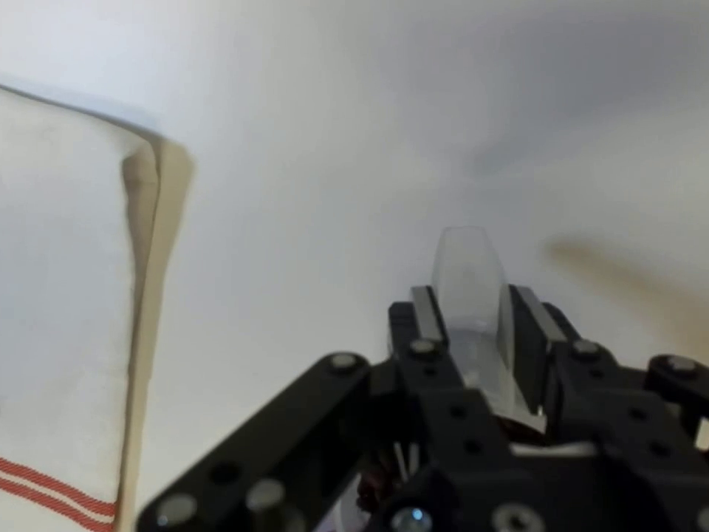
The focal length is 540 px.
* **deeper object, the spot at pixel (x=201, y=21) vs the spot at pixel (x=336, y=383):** The spot at pixel (x=201, y=21)
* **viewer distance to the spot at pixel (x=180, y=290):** 28 cm
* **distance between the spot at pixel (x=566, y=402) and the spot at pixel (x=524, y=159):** 13 cm
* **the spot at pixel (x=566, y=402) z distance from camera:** 12 cm
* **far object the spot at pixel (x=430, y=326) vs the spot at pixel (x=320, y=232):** The spot at pixel (x=320, y=232)
